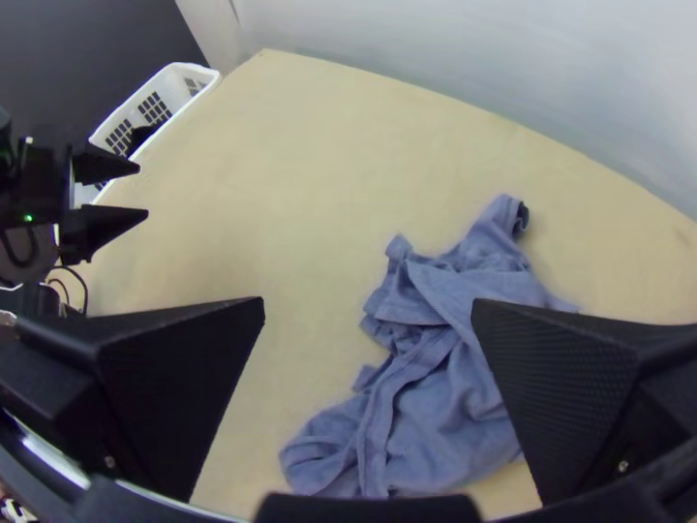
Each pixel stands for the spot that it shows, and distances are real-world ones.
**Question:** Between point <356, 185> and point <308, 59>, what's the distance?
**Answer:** Roughly 36.8cm

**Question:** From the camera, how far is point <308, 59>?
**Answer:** Roughly 58.3cm

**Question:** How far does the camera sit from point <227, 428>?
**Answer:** Roughly 31.8cm

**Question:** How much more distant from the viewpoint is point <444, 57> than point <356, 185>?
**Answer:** Roughly 10.3cm

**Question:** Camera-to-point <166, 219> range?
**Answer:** Roughly 47.6cm

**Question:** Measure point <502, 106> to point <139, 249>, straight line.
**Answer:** Roughly 68.2cm

